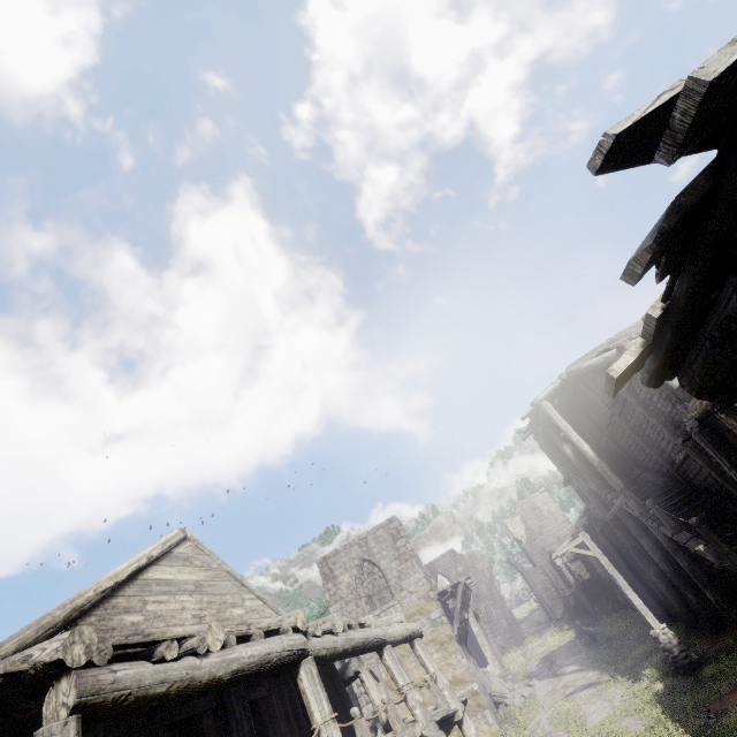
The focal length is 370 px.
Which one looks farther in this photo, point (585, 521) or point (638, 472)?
point (585, 521)

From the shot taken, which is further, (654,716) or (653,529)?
(653,529)

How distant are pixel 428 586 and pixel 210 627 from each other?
18.5m

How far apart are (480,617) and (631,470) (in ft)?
51.8

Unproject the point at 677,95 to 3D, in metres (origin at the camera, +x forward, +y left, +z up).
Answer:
(2.31, -1.94, 1.71)

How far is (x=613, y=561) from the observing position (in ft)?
71.0

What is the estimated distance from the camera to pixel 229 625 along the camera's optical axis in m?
9.64

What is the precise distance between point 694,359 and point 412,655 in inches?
875

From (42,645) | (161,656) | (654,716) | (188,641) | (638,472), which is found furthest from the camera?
(638,472)

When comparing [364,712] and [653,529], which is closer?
[653,529]

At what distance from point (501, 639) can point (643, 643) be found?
24.5 meters

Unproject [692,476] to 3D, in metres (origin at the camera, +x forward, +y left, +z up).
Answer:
(14.05, -12.36, -4.11)

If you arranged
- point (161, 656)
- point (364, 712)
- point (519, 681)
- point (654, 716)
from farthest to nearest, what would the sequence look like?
point (519, 681) → point (364, 712) → point (654, 716) → point (161, 656)

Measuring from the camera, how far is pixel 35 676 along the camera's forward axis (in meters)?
4.56

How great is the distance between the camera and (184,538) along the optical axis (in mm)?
10227

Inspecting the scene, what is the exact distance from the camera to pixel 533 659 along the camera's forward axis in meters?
27.9

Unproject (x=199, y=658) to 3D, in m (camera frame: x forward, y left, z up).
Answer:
(5.83, 2.67, -4.58)

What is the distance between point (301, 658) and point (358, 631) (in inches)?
121

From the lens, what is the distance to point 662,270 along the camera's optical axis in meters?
3.34

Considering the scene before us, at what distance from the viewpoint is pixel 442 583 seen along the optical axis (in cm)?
7125

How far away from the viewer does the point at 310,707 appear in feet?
22.8

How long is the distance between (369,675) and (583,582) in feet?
84.0

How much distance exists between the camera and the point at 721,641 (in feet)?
42.7
